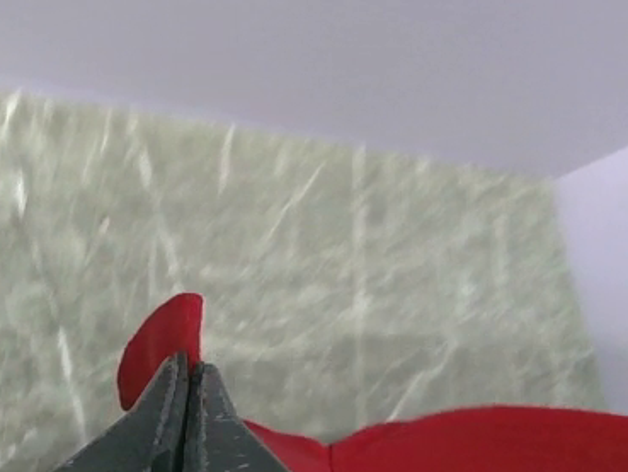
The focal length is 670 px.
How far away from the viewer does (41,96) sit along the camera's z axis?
455mm

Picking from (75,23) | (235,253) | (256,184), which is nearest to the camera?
(75,23)

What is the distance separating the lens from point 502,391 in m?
0.685

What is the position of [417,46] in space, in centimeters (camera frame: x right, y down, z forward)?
(7.6, -14.1, 53.1)

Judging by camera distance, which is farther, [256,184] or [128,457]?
[256,184]

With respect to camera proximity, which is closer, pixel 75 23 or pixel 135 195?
pixel 75 23

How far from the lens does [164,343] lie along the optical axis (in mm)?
155

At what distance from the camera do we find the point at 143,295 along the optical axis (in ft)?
1.491

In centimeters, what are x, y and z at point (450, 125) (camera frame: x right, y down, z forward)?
(12.8, -10.5, 67.7)

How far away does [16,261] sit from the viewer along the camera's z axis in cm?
40.2

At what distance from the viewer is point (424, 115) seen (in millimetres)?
644

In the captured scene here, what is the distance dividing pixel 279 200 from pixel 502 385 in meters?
0.307

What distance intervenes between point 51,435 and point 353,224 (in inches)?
13.22

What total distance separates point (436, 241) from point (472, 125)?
11.7 centimetres

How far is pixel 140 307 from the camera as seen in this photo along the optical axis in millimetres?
449

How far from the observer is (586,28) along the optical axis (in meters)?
0.563

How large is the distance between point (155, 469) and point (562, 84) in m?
0.638

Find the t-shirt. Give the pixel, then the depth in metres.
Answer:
[159, 346], 0.156 metres
